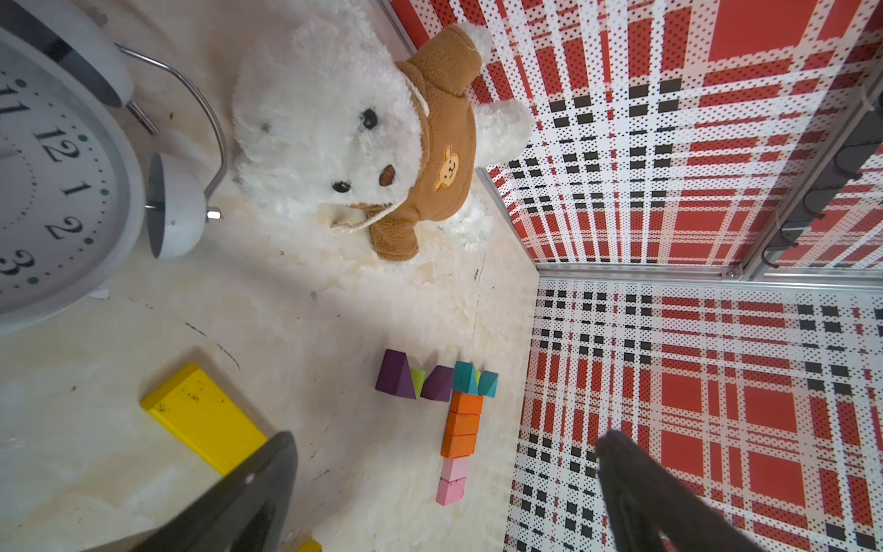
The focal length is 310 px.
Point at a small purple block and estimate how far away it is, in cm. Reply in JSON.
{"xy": [439, 382], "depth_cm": 41.2}
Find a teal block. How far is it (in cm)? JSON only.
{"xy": [464, 370], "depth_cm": 47.1}
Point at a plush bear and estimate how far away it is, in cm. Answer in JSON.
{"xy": [363, 131], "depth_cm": 19.5}
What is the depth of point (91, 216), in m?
0.13
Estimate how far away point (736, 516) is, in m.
0.58
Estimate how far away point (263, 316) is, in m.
0.23
